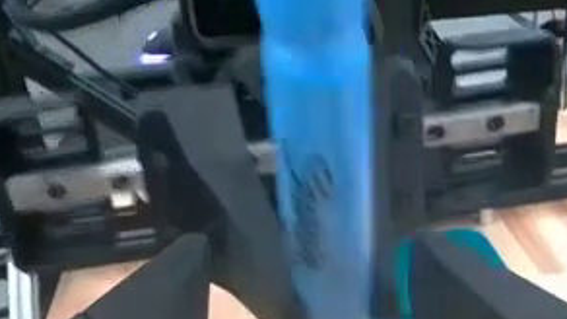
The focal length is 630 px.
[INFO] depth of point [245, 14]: 7.7 inches
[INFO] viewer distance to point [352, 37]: 4.1 inches
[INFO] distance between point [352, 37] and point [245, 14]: 3.9 inches
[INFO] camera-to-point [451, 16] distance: 33.4 inches
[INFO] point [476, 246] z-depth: 18.8 inches
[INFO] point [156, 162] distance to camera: 7.0 inches
